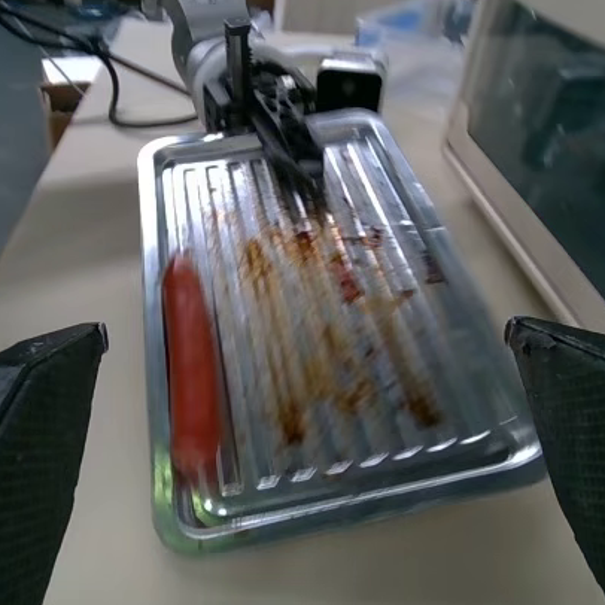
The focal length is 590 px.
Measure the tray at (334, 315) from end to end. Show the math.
Physical size: about 16.3 cm
Endpoints: (147, 352), (474, 289)
Size in the image = sqrt((474 - 147)^2 + (352 - 289)^2) = 333 px
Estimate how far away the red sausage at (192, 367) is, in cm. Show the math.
Physical size: about 2.0 cm
Endpoints: (168, 369), (215, 366)
Size in the image = sqrt((215 - 168)^2 + (369 - 366)^2) = 47 px
Depth = focal length * physical size / size in the image = 590 * 2.0 / 47 = 25.1 cm
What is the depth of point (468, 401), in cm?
25.5
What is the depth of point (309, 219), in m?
0.333
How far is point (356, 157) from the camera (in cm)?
36.7
